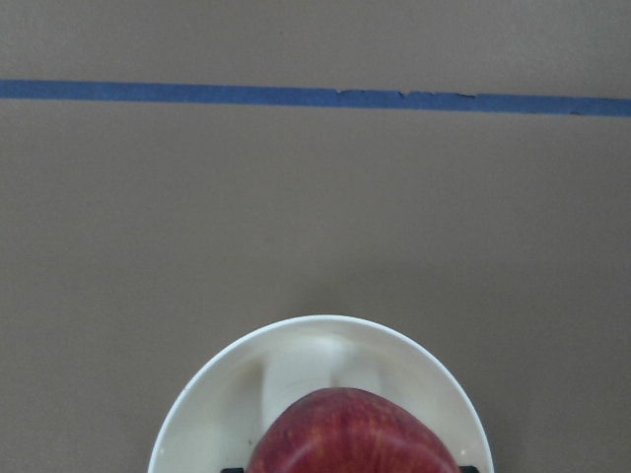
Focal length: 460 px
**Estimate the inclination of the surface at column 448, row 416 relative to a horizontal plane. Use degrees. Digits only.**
74

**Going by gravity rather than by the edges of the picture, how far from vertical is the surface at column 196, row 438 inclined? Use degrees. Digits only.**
22

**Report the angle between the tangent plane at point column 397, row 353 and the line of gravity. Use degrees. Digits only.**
16

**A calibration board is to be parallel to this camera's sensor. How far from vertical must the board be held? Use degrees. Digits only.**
83

